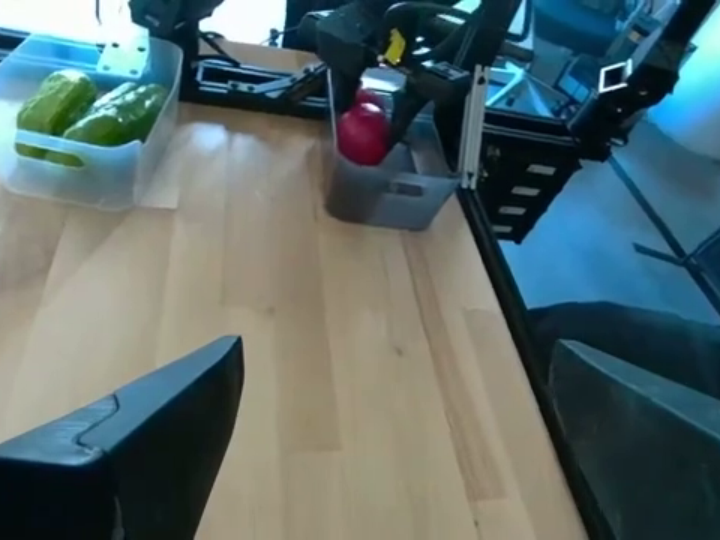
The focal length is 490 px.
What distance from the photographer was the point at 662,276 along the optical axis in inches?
75.84

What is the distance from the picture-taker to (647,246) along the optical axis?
2.025 metres

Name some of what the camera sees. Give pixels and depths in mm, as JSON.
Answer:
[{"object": "grey basket", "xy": [386, 180], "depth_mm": 483}]

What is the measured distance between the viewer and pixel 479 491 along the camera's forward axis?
0.379 meters

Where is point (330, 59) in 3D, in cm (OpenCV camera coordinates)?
(-3.1, -21.6, 49.8)

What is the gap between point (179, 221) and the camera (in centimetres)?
46.5

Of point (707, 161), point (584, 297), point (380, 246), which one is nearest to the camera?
point (380, 246)

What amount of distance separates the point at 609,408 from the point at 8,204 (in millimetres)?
500

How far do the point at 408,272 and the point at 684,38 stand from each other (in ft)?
1.707

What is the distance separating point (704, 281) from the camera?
1953 mm

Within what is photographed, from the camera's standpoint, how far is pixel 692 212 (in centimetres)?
230.2

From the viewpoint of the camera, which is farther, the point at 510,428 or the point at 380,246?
the point at 380,246

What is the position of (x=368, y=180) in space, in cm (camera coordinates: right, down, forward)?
(0.8, -8.9, 48.6)

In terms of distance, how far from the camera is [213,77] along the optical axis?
0.609 meters

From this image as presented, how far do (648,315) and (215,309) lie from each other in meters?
0.578

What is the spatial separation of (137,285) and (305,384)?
16.6 centimetres

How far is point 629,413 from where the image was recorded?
0.077 metres

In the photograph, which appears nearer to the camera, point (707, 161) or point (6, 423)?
point (6, 423)
